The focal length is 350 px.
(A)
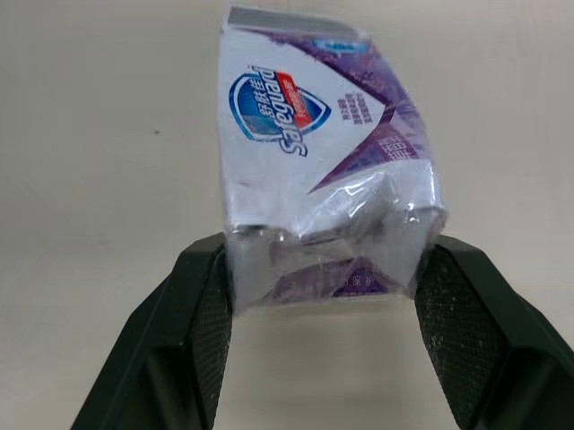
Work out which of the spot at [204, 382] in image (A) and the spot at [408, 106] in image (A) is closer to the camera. the spot at [204, 382] in image (A)
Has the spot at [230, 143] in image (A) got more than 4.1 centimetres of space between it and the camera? yes
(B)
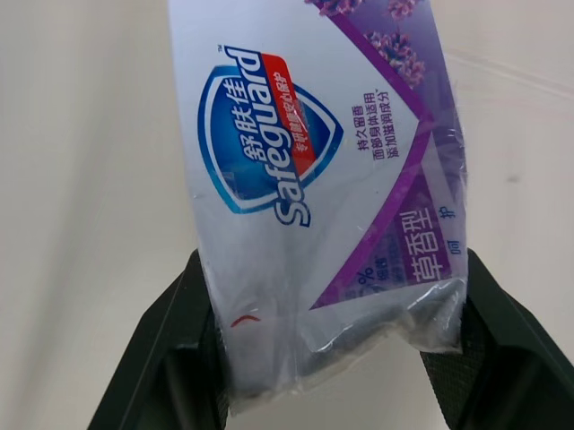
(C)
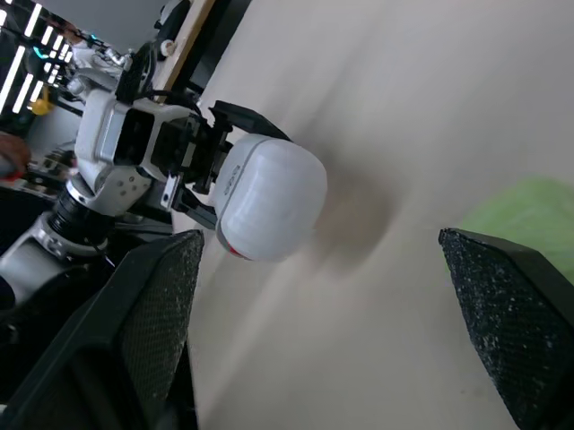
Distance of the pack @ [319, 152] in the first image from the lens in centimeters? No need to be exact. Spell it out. nine centimetres
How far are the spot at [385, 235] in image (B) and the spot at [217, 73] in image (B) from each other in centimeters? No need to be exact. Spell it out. five centimetres
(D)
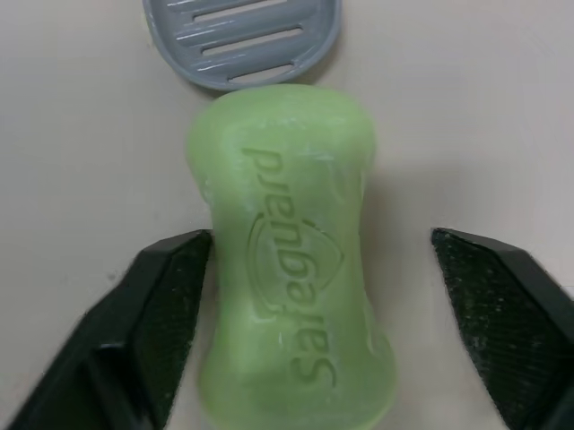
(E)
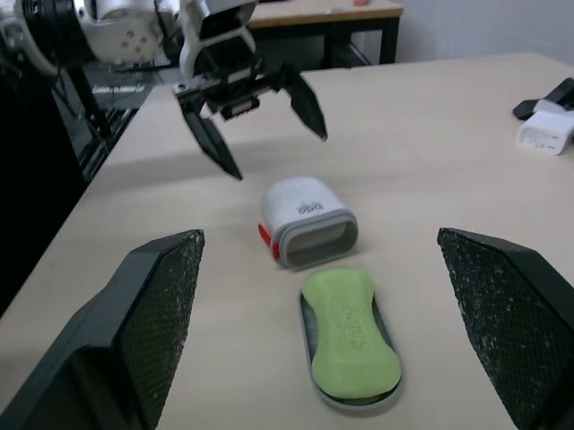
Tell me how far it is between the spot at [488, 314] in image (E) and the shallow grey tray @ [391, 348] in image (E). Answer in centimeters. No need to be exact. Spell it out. seventeen centimetres
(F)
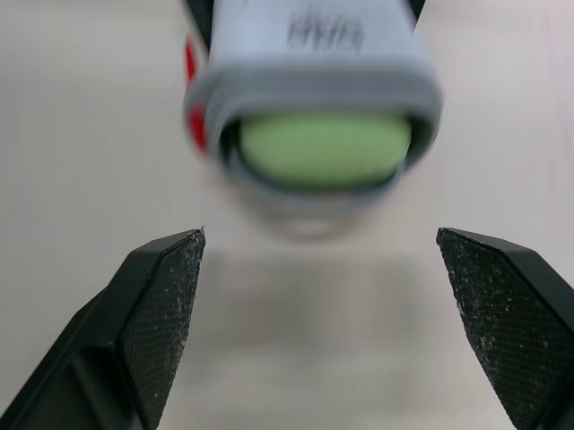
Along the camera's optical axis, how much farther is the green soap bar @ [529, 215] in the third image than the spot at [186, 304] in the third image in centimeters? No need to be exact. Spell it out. three centimetres
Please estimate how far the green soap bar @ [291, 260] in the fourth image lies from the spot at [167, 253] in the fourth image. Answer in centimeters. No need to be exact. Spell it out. three centimetres
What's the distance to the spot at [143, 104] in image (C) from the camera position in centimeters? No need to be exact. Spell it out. twenty-three centimetres
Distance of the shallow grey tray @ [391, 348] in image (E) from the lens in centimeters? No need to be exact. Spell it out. twenty-three centimetres
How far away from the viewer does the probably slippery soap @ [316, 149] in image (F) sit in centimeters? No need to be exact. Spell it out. nine centimetres
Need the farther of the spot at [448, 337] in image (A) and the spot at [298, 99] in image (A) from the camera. the spot at [298, 99] in image (A)
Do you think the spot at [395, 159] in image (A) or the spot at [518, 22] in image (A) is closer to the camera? the spot at [395, 159] in image (A)
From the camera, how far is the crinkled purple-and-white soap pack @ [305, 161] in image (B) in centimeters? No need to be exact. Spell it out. seven centimetres
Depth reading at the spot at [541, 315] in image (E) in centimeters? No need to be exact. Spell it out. six centimetres
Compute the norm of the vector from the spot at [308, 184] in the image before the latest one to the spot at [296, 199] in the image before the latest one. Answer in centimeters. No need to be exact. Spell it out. three centimetres
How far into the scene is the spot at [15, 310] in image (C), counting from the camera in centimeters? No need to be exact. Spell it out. thirty-six centimetres
